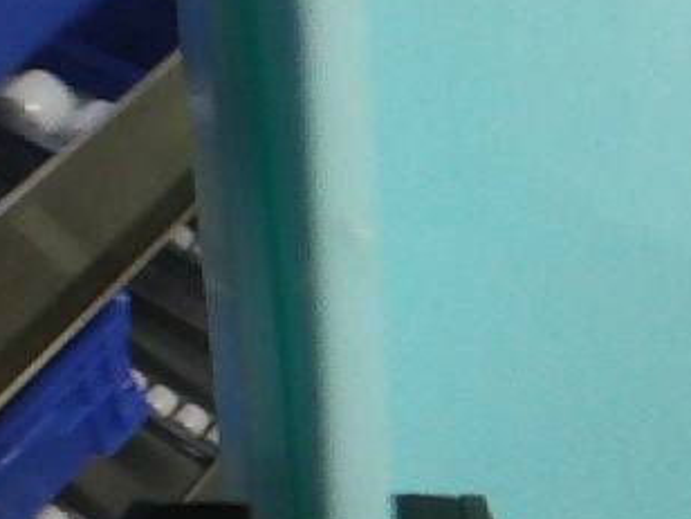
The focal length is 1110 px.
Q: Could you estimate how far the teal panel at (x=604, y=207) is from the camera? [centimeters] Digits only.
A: 17.7
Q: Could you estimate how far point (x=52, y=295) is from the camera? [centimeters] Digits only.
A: 46.1
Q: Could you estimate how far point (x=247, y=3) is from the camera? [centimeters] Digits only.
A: 8.0
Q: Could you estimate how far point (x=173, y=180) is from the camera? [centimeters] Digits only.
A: 49.6
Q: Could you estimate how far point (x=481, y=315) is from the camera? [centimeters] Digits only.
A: 18.1
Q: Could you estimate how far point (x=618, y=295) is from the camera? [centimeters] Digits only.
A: 18.1
